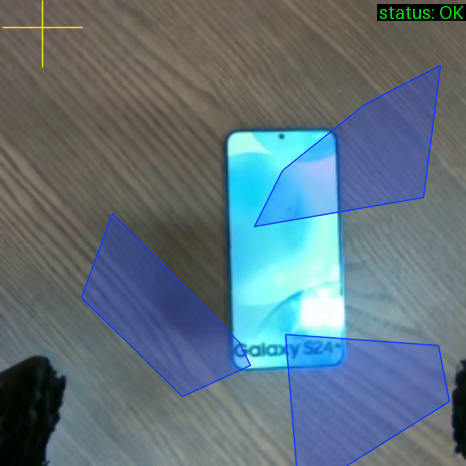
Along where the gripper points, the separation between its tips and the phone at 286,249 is 17 centimeters.
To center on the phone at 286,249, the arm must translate right.
